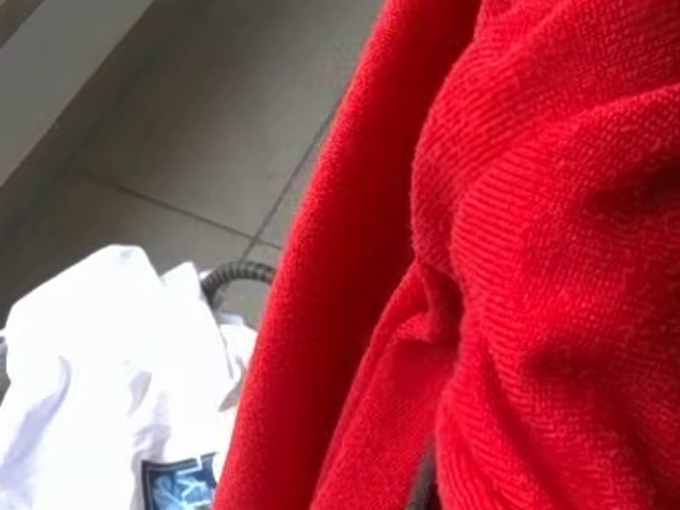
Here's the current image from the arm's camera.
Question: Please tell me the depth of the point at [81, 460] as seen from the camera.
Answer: I'd estimate 27.4 in.

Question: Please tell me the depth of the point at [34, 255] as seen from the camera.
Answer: I'd estimate 47.8 in.

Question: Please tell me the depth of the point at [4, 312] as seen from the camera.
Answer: I'd estimate 46.1 in.

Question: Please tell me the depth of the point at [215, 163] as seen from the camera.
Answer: I'd estimate 51.5 in.

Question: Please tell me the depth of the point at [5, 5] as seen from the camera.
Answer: I'd estimate 42.0 in.

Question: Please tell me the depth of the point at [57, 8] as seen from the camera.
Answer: I'd estimate 45.9 in.

